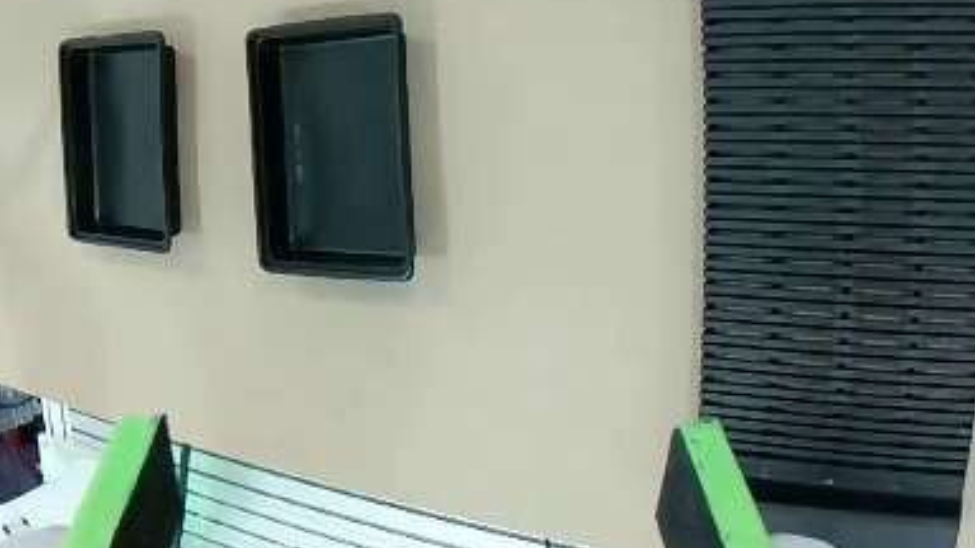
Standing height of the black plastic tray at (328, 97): 2.1 cm
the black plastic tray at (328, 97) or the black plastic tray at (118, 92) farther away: The black plastic tray at (118, 92)
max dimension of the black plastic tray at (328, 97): 19.0 cm
